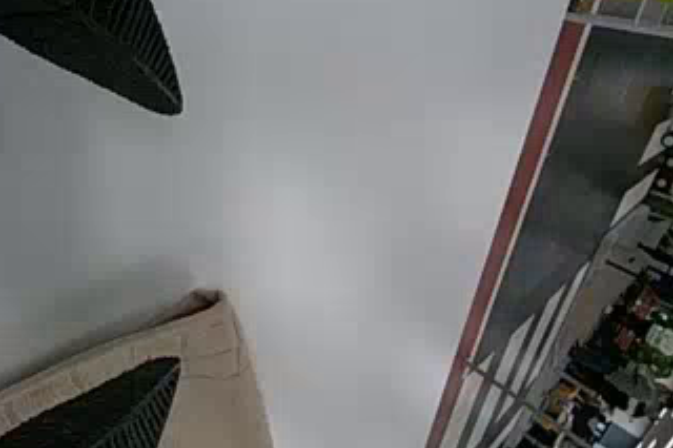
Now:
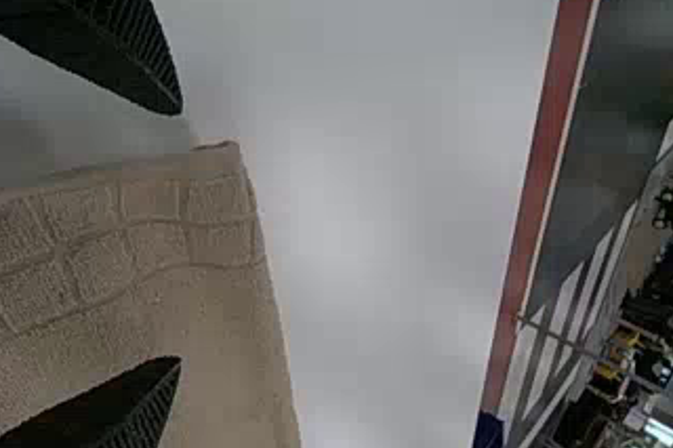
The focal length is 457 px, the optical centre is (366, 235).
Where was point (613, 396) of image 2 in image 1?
[549, 447]
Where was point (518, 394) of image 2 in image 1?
[458, 438]
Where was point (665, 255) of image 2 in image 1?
[611, 315]
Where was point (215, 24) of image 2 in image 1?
[266, 190]
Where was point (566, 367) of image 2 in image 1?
[507, 415]
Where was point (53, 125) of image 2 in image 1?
[146, 267]
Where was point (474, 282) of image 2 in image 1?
[430, 355]
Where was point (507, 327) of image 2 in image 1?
[457, 371]
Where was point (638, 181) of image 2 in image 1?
[592, 243]
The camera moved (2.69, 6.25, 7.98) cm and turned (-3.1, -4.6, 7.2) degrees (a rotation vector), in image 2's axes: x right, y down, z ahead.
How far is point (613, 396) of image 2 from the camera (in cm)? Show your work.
Same point in image 1: (549, 447)
Lens distortion: small
Corrected for the turn = (549, 447) rotated by (3.1, 4.6, -7.2) degrees = (613, 398)
Disparity in y = 398 − 396 = 2 px, too small to triangulate
Depth by eye ≈ 781.7 cm
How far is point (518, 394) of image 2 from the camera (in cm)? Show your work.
Same point in image 1: (458, 438)
Lens distortion: small
Corrected for the turn = (458, 438) rotated by (3.1, 4.6, -7.2) degrees = (518, 398)
Disparity in y = 398 − 394 = 4 px, too small to triangulate
Depth by eye ≈ 498.4 cm
